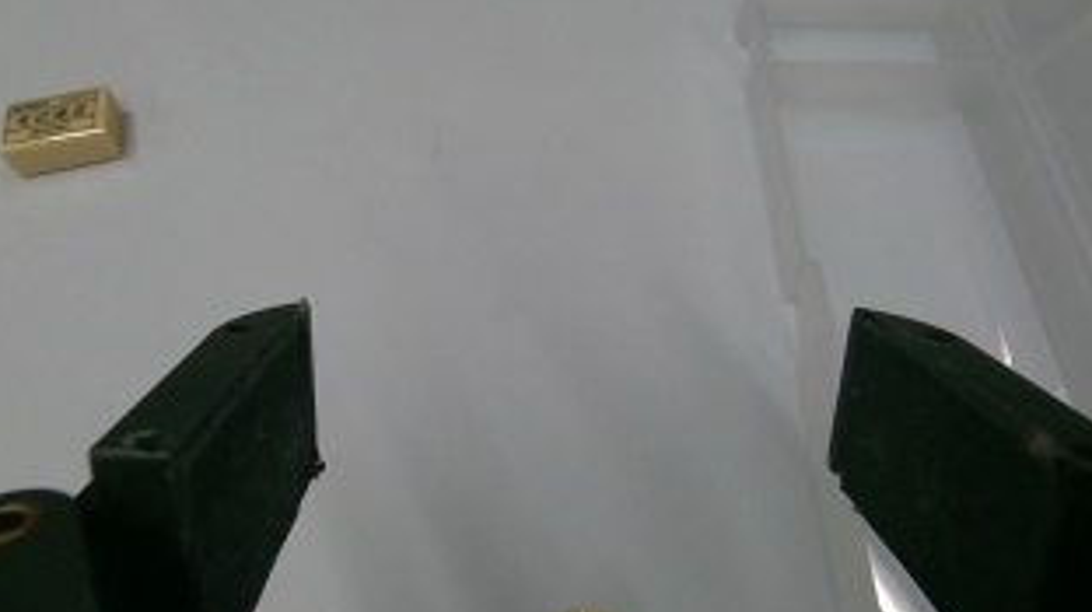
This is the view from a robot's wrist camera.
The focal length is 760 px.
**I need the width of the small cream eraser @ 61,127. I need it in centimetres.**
Close to 2.4 centimeters.

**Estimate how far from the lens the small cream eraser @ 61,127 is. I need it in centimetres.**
Close to 23.6 centimeters.

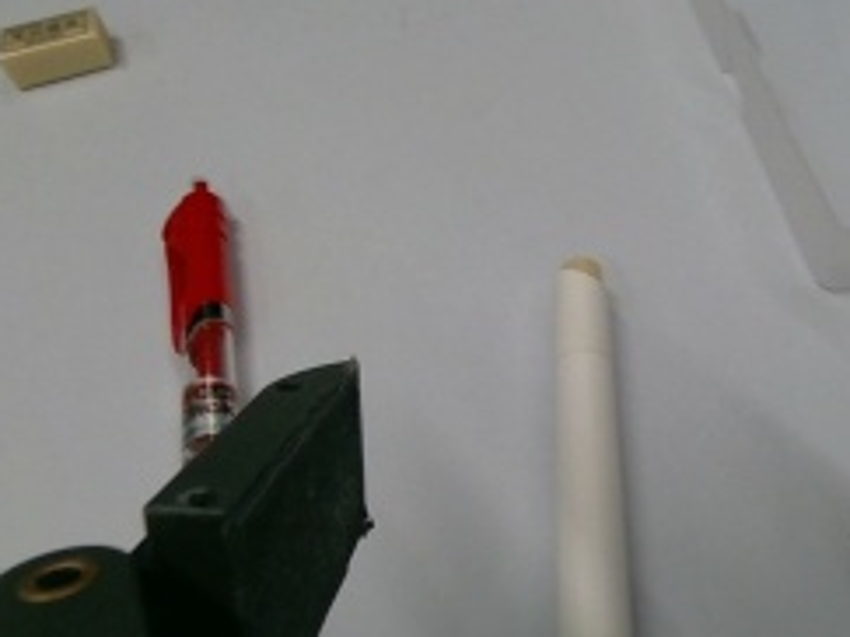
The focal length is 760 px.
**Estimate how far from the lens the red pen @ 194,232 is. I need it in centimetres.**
Close to 19.5 centimeters.

